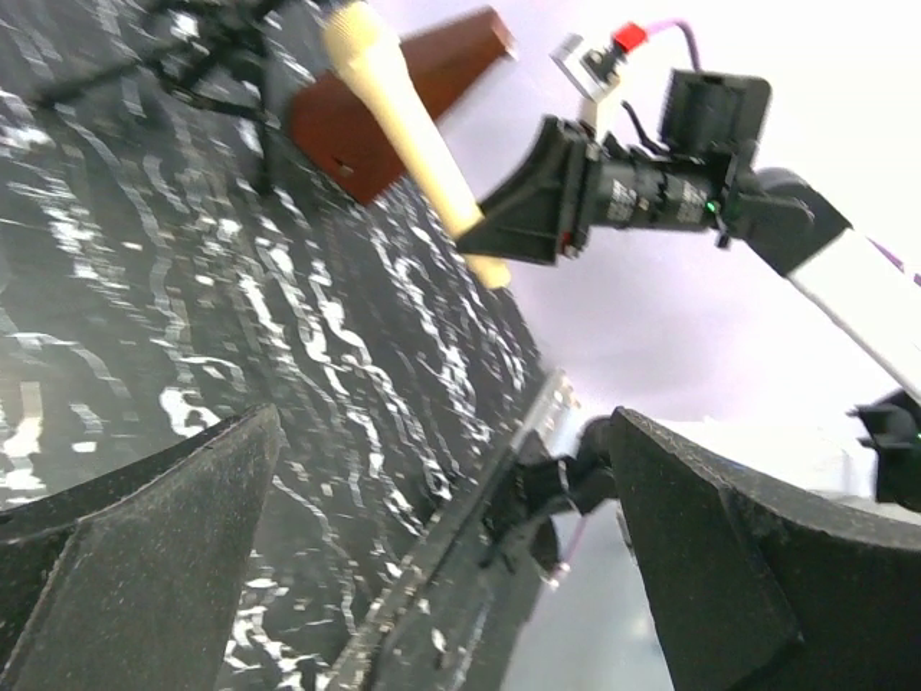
Q1. Align with the white microphone at pixel x=363, y=49: left or right?
A1. I'm going with left.

Q2. how far till the fingertips are even with the white microphone at pixel x=363, y=49
Give it in cm.
A2. Around 32.0 cm to go.

